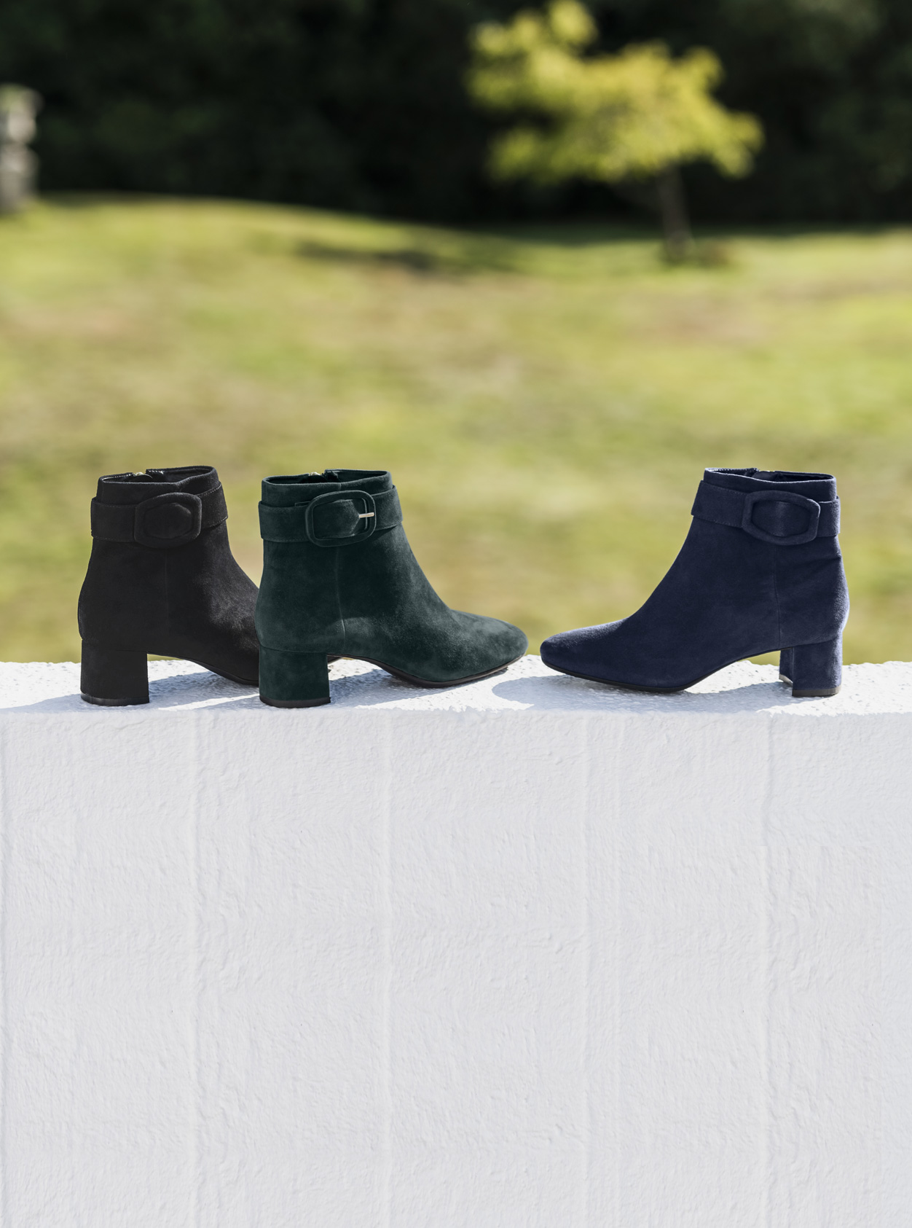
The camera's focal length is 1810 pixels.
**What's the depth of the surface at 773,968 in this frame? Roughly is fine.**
1.4 m

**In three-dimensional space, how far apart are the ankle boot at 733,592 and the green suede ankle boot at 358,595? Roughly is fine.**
0.3 m

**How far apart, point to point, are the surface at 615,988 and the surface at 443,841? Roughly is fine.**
0.2 m

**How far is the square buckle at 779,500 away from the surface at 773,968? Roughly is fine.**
0.4 m

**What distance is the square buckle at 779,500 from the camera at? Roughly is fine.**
1.4 m

